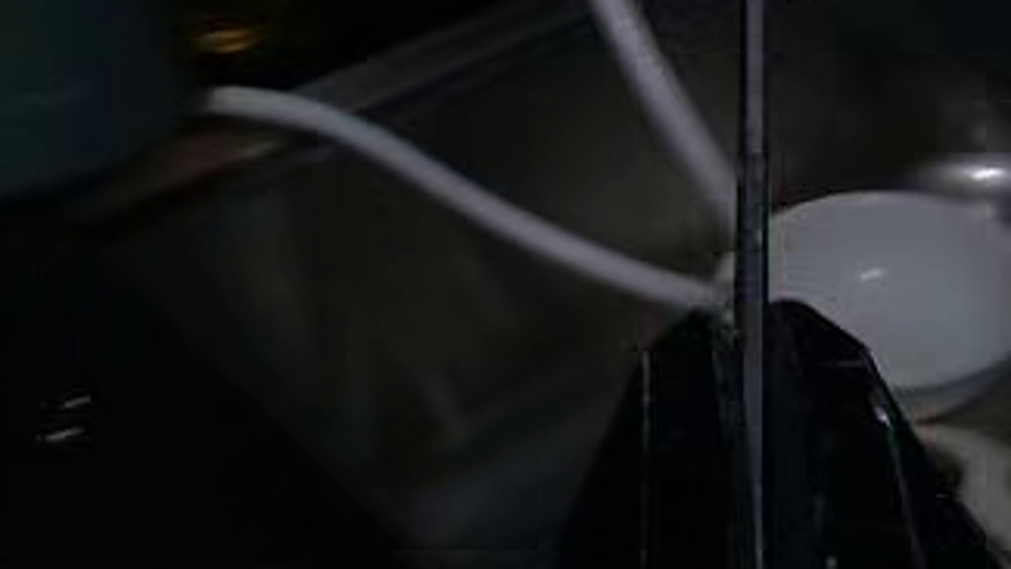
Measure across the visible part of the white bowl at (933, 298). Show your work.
Physical size ~ 12.0 cm
Opposite edges: (819, 199), (1005, 360)
Size in pixels = sqrt((1005 - 819)**2 + (360 - 199)**2) = 246 px
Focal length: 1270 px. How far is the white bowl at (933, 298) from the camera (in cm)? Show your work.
Distance from the camera = focal length * physical size / size in pixels = 1270 * 12.0 / 246 = 62.0 cm
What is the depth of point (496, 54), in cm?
50.6
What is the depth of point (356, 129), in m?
0.46
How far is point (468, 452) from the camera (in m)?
0.51
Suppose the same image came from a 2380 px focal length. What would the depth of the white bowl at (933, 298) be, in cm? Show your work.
Distance from the camera = focal length * physical size / size in pixels = 2380 * 12.0 / 246 = 116.1 cm
